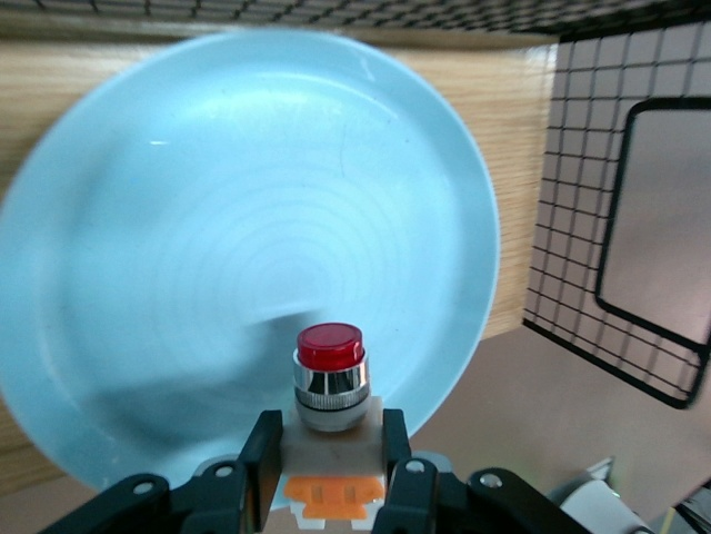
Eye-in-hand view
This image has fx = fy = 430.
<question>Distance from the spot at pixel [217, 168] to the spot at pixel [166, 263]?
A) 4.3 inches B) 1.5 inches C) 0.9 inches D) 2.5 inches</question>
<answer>B</answer>
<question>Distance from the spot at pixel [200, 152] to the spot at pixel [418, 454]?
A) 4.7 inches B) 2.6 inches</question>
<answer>A</answer>
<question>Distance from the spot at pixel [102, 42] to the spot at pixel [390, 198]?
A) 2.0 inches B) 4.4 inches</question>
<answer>B</answer>
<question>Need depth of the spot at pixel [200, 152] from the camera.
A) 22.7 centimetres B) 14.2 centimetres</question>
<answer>B</answer>
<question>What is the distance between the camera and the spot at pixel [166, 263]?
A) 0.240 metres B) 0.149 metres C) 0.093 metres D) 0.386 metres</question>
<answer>B</answer>
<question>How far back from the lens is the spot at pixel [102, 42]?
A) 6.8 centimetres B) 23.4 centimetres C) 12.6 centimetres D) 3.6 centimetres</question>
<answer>C</answer>
